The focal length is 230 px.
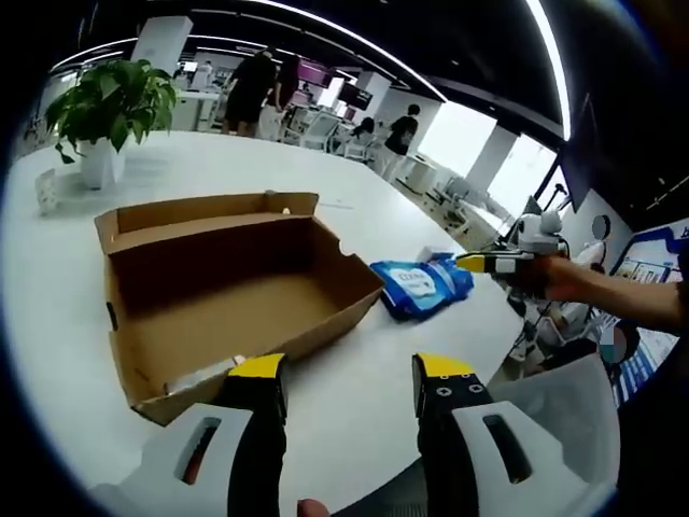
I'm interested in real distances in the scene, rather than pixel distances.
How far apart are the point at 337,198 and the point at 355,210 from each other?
2.73 inches

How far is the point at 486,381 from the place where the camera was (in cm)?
32.0

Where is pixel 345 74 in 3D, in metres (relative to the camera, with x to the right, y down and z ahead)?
(-0.248, -5.824, 5.597)

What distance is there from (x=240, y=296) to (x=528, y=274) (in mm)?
426

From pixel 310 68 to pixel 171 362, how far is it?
3.535 metres

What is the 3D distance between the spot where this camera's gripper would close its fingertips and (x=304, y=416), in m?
0.142

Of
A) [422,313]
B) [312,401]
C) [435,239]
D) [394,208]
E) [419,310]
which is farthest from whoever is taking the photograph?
[394,208]

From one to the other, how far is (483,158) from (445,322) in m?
5.138

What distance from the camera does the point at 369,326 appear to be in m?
0.334

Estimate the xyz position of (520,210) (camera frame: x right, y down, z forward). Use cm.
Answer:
(338.8, -92.9, 362.2)

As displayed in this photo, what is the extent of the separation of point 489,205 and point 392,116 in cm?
402.6

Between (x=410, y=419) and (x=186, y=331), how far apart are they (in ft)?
0.953

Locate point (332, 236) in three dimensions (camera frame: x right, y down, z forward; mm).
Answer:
(-29, -28, 315)

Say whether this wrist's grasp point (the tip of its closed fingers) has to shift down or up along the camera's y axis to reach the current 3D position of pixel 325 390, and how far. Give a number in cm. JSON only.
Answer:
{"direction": "down", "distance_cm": 10.1}

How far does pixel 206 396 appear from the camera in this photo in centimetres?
12.6

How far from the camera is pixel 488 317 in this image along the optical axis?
1.650 ft

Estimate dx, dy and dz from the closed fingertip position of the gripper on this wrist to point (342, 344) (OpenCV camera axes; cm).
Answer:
(-1.1, 6.6, 16.4)

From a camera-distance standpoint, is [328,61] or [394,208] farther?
[328,61]

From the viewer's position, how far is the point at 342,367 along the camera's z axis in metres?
0.259

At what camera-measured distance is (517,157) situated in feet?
11.641

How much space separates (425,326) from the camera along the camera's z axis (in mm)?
383

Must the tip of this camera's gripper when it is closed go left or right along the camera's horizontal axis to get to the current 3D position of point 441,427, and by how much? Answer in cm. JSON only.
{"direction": "right", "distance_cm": 3.4}

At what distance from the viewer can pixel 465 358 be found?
35.4 centimetres

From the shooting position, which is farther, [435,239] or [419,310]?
[435,239]

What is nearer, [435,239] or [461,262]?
[461,262]

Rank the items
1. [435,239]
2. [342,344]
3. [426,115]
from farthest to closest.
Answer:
[426,115] > [435,239] > [342,344]

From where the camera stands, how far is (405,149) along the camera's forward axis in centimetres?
349.7
